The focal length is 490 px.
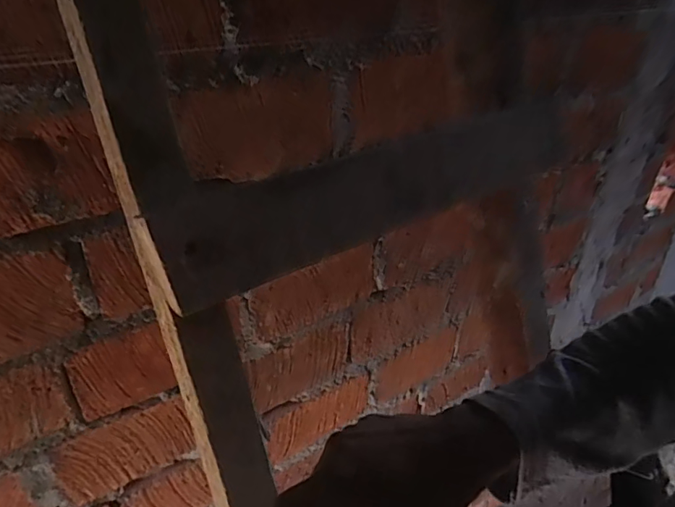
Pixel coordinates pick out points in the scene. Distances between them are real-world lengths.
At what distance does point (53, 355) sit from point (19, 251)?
12.3 cm

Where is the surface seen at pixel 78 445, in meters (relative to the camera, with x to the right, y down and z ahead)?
(-0.301, 0.223, 0.552)

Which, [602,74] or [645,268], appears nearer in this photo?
[602,74]

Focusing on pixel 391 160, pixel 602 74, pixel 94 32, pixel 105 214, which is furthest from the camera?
pixel 602 74

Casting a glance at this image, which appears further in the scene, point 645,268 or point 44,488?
point 645,268

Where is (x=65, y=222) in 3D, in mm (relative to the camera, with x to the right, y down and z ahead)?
(-257, -29, 448)

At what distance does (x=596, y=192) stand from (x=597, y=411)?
0.896 metres

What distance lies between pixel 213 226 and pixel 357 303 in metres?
0.456

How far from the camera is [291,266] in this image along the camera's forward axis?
33.6 centimetres

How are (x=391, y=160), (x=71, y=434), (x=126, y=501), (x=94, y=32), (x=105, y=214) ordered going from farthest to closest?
(x=126, y=501) → (x=71, y=434) → (x=105, y=214) → (x=391, y=160) → (x=94, y=32)

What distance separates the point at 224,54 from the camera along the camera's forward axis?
470 millimetres

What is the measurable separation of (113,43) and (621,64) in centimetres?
89.1

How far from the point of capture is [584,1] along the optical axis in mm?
777

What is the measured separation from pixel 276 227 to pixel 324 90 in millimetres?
283

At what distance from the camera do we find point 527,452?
29.7 cm

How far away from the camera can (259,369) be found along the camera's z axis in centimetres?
68.0

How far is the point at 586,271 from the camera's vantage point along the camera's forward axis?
1.209m

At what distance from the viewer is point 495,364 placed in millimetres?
600

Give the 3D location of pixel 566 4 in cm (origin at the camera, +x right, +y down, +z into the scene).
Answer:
(35.0, -38.0, 76.0)

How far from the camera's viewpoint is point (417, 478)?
300mm

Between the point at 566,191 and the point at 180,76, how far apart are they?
2.702 feet

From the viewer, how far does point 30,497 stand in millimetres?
539

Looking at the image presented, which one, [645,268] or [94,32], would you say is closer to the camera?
[94,32]
